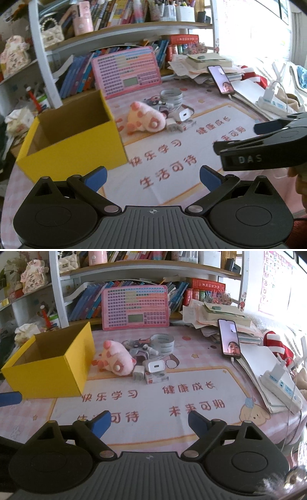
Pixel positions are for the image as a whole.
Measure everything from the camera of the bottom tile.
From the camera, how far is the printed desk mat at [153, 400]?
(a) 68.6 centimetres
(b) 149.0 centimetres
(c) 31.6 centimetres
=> c
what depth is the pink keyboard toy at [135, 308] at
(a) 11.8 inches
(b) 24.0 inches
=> b
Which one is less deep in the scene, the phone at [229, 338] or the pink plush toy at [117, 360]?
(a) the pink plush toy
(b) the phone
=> a
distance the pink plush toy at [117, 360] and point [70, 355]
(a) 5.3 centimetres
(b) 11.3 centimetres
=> b
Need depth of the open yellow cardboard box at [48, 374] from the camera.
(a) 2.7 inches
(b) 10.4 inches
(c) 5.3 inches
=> b
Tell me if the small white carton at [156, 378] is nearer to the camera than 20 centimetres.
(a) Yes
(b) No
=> b
